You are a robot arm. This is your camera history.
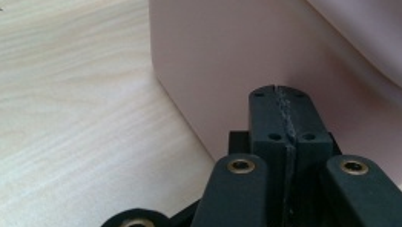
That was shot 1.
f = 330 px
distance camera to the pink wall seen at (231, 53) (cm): 13
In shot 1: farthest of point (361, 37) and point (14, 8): point (14, 8)
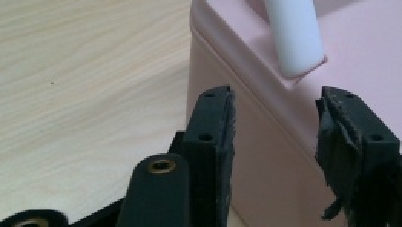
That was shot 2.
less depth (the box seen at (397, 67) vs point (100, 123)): box seen at (397, 67)
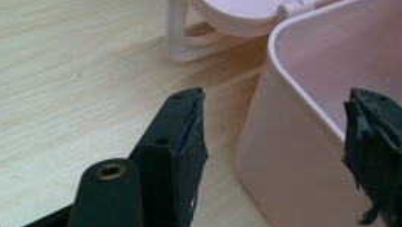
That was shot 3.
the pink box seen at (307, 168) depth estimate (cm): 16
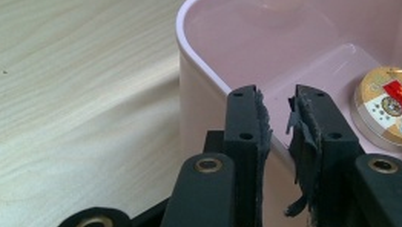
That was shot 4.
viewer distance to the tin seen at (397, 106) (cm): 24
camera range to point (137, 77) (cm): 27
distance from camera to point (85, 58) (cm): 28
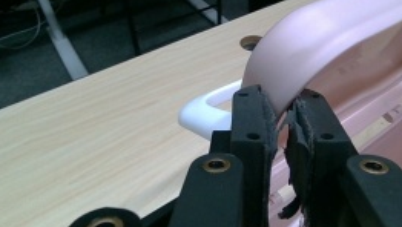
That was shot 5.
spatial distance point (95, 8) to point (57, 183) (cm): 176
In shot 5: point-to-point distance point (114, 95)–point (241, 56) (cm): 21
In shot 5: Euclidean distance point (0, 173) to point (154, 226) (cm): 42
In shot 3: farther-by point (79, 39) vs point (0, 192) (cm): 8
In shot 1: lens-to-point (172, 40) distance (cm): 18
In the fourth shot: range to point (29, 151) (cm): 23
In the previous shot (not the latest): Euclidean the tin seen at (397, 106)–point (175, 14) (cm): 21
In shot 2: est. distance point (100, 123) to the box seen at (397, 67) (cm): 22
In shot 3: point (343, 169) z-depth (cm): 14
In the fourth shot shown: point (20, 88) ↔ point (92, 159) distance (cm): 8
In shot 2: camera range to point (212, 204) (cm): 8
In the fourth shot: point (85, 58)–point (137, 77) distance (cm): 4
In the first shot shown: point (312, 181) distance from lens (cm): 8
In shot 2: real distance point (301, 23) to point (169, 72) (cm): 21
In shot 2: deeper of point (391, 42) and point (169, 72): point (169, 72)
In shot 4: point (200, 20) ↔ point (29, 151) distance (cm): 15
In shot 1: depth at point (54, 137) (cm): 19
